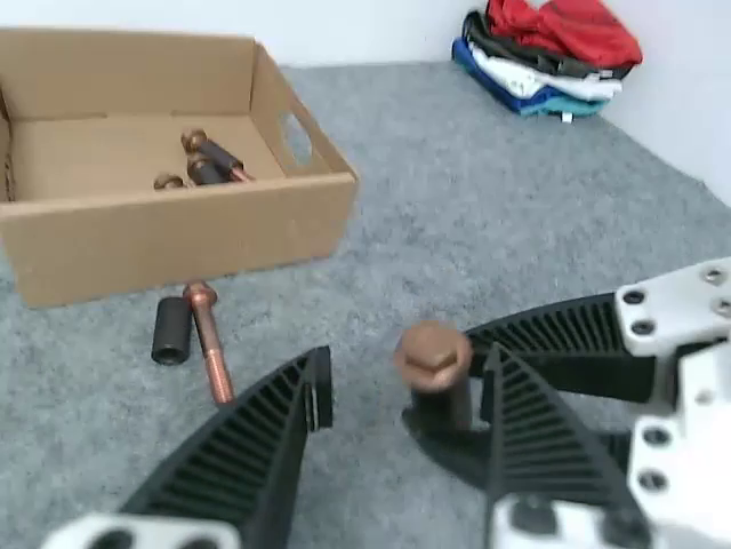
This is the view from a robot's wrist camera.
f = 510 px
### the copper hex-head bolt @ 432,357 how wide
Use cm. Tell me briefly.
Maybe 1.8 cm.

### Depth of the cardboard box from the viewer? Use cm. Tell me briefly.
Around 39.3 cm.

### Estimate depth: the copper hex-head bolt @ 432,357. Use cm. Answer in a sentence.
Its depth is about 13.3 cm.

